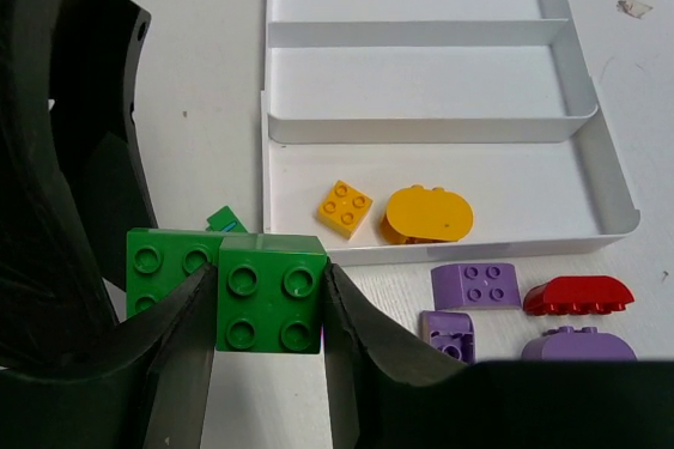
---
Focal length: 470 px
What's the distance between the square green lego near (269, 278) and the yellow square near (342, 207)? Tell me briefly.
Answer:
Straight-line distance, the square green lego near (269, 278) to the yellow square near (342, 207): 0.22 meters.
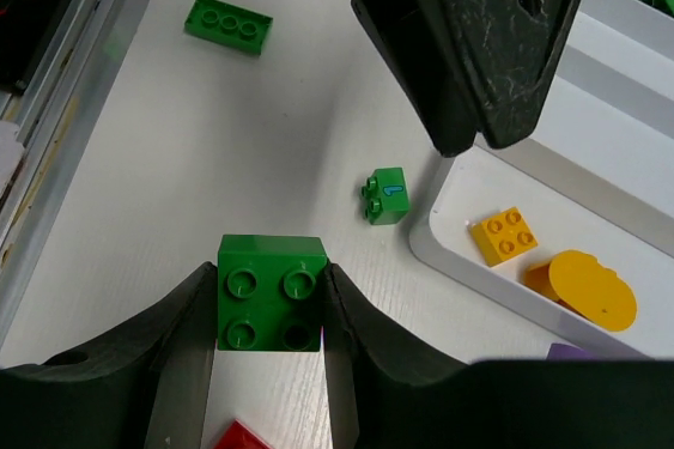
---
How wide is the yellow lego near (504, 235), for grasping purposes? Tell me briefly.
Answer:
The breadth of the yellow lego near (504, 235) is about 0.04 meters.
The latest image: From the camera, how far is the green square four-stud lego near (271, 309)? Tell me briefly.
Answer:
The z-distance from the camera to the green square four-stud lego near (271, 309) is 0.14 meters.
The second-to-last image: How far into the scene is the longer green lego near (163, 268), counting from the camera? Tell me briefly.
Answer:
The z-distance from the camera to the longer green lego near (163, 268) is 0.15 meters.
